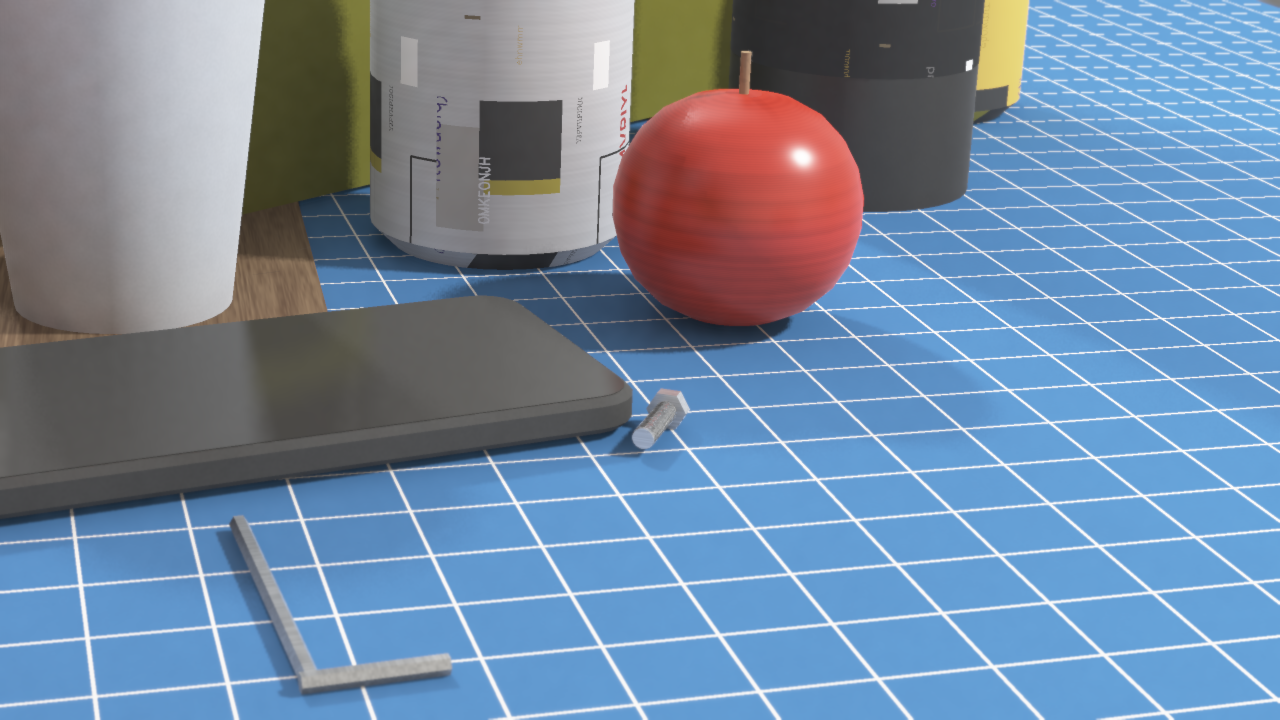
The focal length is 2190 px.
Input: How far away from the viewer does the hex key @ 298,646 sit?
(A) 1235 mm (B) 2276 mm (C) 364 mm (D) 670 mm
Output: (C) 364 mm
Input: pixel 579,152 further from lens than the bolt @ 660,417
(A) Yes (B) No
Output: (A) Yes
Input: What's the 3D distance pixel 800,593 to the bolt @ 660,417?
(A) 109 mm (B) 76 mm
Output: (B) 76 mm
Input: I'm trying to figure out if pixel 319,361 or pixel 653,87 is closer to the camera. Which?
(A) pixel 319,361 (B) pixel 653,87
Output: (A) pixel 319,361
